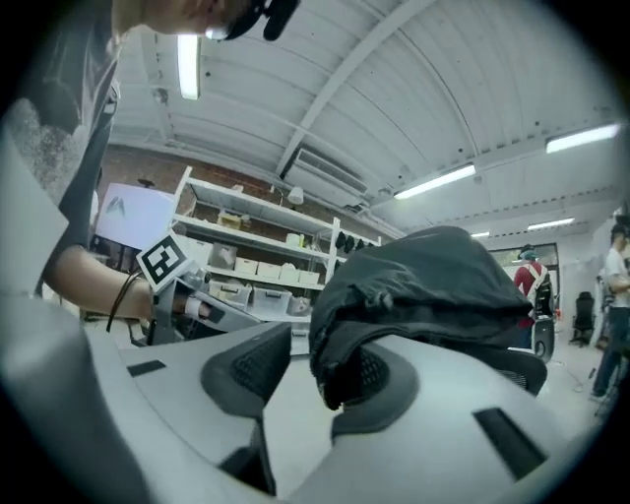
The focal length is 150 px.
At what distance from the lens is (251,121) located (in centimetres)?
156.3

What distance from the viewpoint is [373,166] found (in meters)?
2.140

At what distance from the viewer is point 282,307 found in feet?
5.507

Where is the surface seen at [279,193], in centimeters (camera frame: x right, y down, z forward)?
(-60.4, -100.5, 251.2)

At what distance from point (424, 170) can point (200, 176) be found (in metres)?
3.581

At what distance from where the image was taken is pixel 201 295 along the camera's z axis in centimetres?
16.1

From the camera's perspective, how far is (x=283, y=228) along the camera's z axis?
249.8 cm

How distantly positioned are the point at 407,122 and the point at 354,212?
6.584 ft

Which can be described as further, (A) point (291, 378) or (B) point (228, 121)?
(B) point (228, 121)

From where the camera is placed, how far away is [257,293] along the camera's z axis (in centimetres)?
157.4

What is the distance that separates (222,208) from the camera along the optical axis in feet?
5.059

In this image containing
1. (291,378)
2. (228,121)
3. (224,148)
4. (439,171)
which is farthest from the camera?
(224,148)

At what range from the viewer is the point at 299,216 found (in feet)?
6.400

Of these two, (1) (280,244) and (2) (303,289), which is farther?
(2) (303,289)

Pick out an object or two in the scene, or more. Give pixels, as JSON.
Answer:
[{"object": "hem", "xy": [340, 365]}]

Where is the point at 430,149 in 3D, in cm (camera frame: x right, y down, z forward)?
(159.8, -137.9, 149.2)

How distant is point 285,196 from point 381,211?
7.933 ft

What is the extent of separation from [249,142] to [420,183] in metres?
2.618
